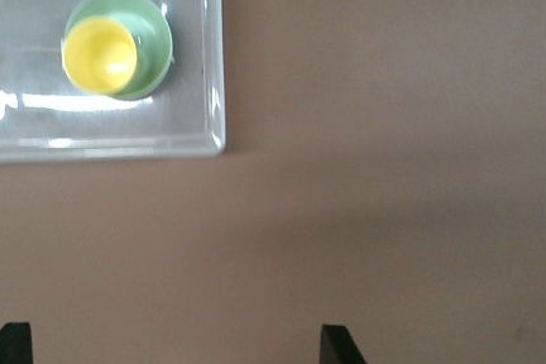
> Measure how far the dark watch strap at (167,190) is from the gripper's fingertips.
I can't find the dark watch strap in this picture.
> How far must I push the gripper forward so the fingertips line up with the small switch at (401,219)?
I can't spot any small switch.
